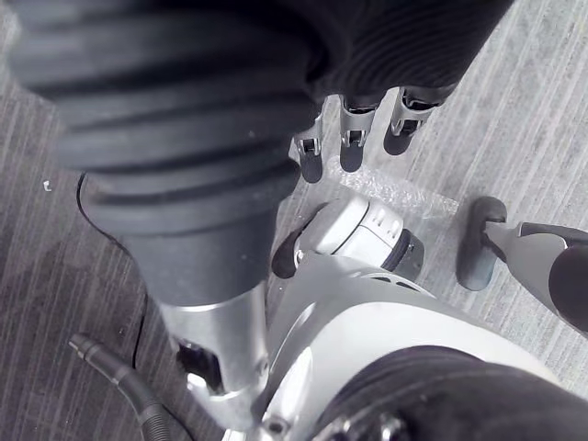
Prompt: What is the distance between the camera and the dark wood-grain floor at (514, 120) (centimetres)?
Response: 58.2 centimetres

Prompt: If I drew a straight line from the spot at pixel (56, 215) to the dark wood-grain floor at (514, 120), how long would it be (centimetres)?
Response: 101.7 centimetres

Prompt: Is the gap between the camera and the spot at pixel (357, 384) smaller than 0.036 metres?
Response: no

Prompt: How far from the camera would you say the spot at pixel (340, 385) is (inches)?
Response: 3.3 inches

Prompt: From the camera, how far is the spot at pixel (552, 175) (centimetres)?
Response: 60.1 centimetres

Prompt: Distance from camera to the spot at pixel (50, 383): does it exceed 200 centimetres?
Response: no

